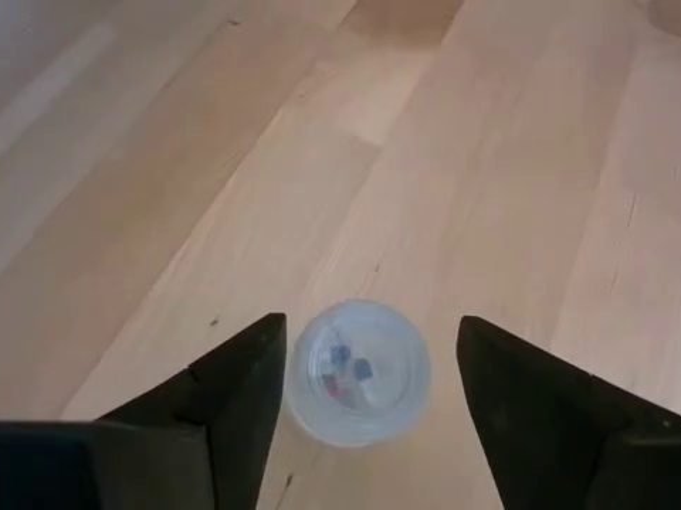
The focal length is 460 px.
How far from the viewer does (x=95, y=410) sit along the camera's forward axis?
148 millimetres

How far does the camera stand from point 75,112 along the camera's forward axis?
18.9 cm

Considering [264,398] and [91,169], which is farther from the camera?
[91,169]

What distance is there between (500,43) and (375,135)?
96 millimetres

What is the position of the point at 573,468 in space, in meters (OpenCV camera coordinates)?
(0.031, 0.029, 0.061)

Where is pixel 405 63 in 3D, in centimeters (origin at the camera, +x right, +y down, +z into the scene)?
(3.1, -9.4, 22.7)

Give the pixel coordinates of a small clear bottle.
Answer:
(356, 371)

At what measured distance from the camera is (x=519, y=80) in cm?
23.4

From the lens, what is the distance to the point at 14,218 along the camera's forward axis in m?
0.169

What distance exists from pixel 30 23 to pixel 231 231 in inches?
5.45

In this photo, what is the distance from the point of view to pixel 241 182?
0.188m

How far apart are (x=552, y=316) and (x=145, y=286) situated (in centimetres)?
15.8

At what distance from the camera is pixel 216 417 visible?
0.064 m

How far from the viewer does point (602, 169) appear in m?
0.219

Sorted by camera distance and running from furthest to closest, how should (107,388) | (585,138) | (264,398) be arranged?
(585,138) → (107,388) → (264,398)

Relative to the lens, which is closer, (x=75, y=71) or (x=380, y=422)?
(x=380, y=422)

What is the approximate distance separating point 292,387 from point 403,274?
62 mm

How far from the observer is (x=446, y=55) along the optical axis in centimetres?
23.3
